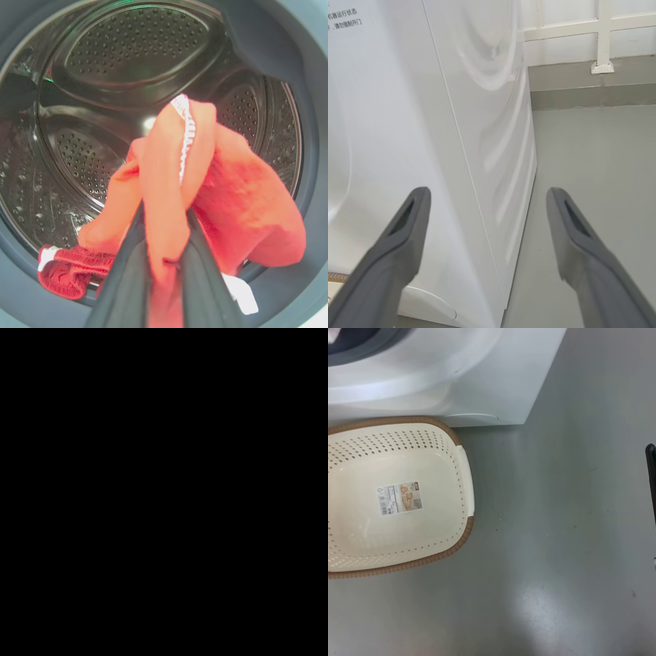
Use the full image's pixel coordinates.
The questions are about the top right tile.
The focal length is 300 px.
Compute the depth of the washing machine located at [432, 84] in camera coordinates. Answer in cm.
22 cm.
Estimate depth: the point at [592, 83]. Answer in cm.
89 cm.
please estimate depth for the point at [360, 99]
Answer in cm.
21 cm.
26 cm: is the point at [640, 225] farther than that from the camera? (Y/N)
Y.
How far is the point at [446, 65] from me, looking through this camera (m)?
0.24 m.
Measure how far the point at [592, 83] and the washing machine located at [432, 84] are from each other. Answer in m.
0.77 m.
